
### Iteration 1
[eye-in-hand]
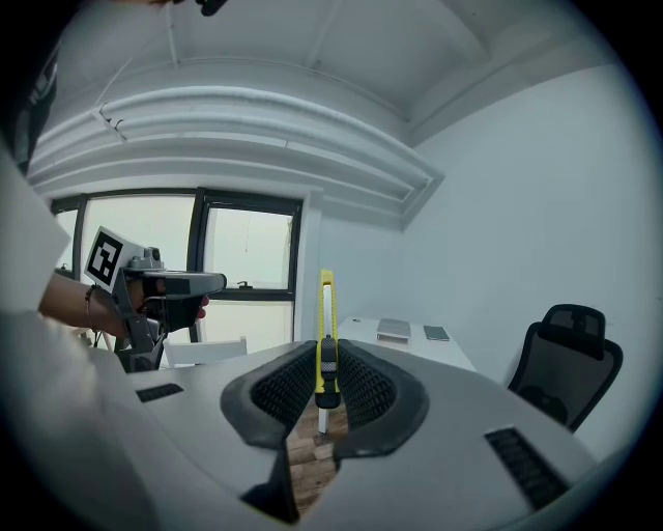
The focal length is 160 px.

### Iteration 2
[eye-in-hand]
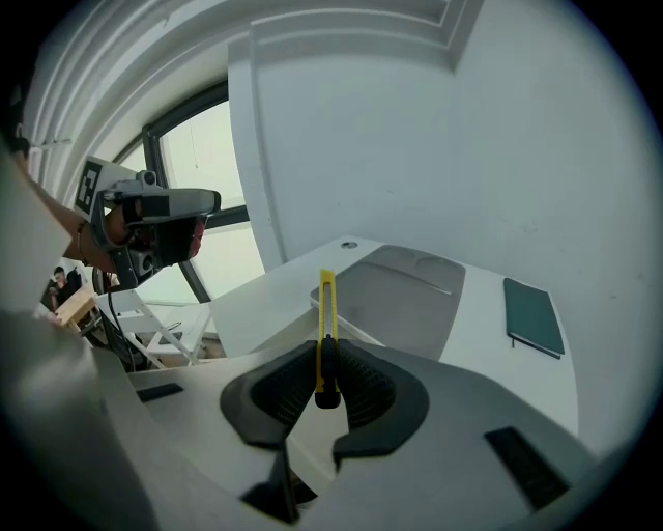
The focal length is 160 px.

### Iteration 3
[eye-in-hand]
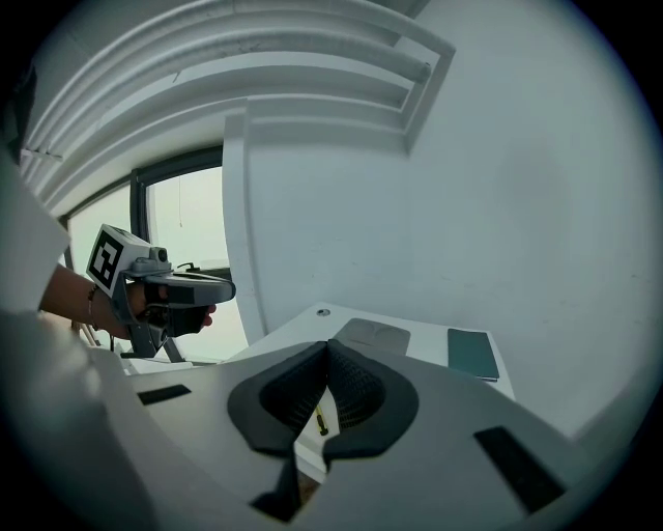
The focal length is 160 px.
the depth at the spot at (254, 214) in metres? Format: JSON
{"value_m": 0.70}
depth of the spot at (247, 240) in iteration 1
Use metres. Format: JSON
{"value_m": 1.28}
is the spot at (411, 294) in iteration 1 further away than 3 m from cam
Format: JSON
{"value": false}
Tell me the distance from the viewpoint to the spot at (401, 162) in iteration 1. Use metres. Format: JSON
{"value_m": 1.07}
